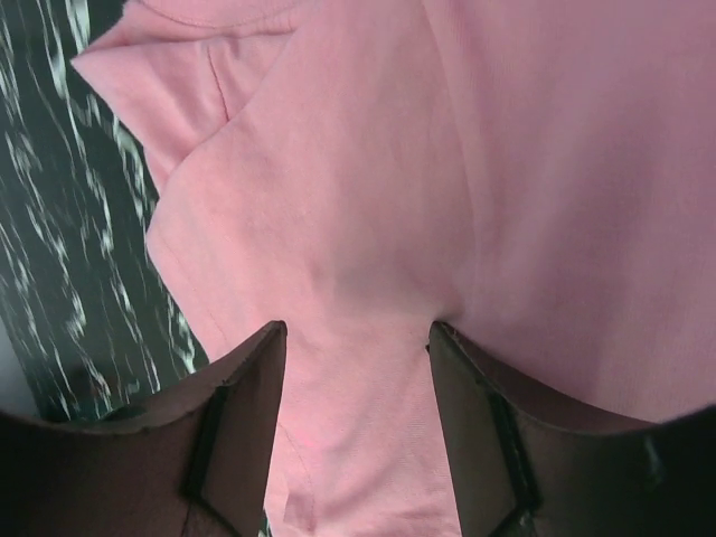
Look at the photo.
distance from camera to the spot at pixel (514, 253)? The spot at pixel (514, 253) lies at roughly 13.3cm from the camera.
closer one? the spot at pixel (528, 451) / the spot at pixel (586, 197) Between the spot at pixel (528, 451) and the spot at pixel (586, 197), the lens is nearest to the spot at pixel (528, 451).
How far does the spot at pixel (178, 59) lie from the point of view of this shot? From the viewpoint of this photo, the spot at pixel (178, 59) is 17.6cm away.
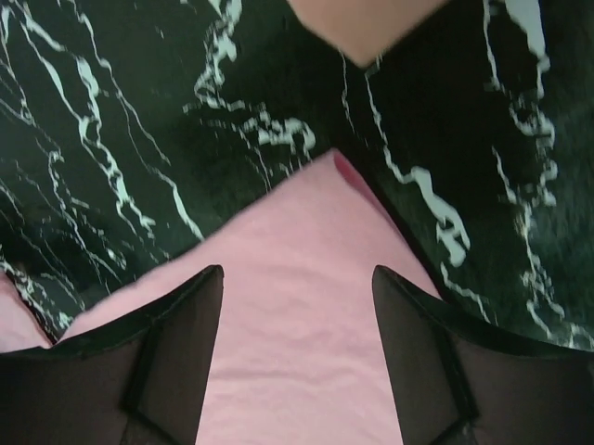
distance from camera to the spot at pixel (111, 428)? The spot at pixel (111, 428) lies at roughly 6.6cm from the camera.
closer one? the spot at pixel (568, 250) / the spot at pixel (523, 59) Between the spot at pixel (568, 250) and the spot at pixel (523, 59), the lens is nearest to the spot at pixel (523, 59).
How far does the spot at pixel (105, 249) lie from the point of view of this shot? From the viewpoint of this photo, the spot at pixel (105, 249) is 28.2cm away.
